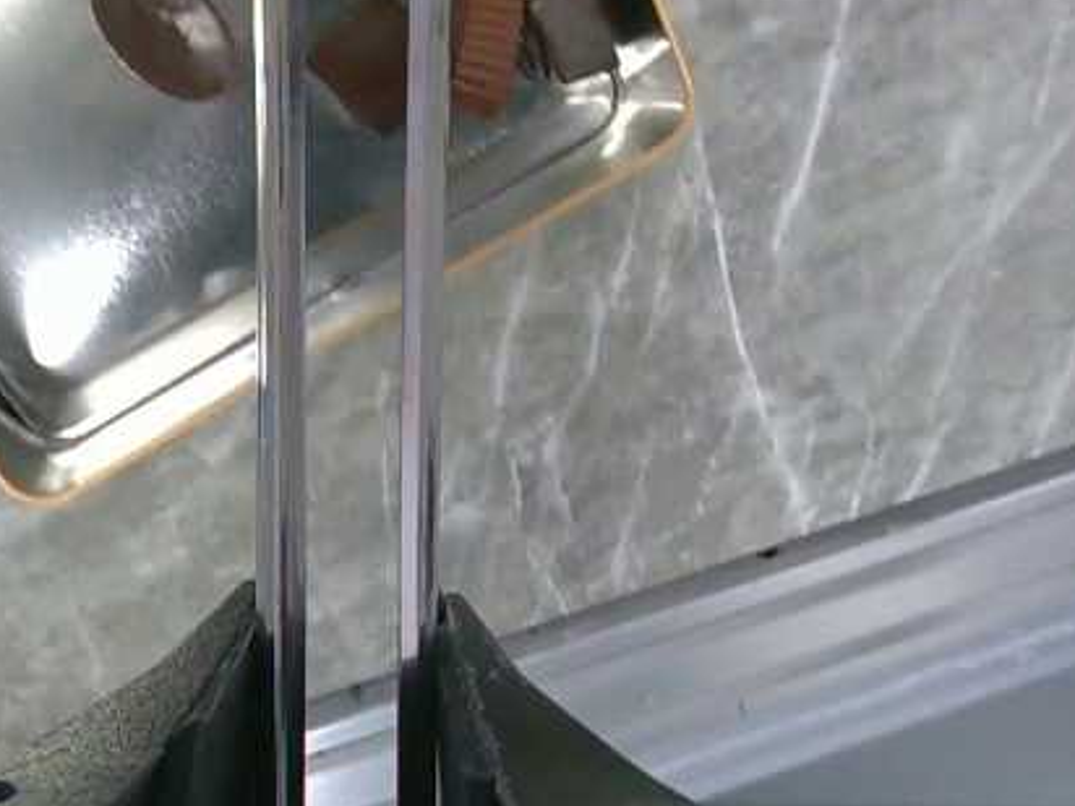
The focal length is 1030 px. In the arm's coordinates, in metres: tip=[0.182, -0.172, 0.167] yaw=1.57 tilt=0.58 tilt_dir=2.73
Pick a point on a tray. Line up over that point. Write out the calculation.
Tray: at (40, 220)
Spot straight below the gripper: (253, 377)
Gap right in the picture ≈ -0.052 m
Gap up in the picture ≈ 0.040 m
Picture right, in the arm's axes = (cos(yaw), sin(yaw)) = (cos(1.57), sin(1.57)) = (0.001, 1.000)
Picture up, in the arm's axes = (-sin(yaw), cos(yaw)) = (-1.000, 0.001)
Move = gap right × picture right + gap up × picture up = -0.052 × (0.001, 1.000) + 0.040 × (-1.000, 0.001) = (-0.040, -0.052) m
Target = tip + move = (0.182, -0.172) + (-0.040, -0.052) = (0.142, -0.224) m
Distance to move = √((-0.040)² + (-0.052)²) = 0.066 m
Lined up already (within 0.02 m)? 0.066 ≥ 0.02, so no
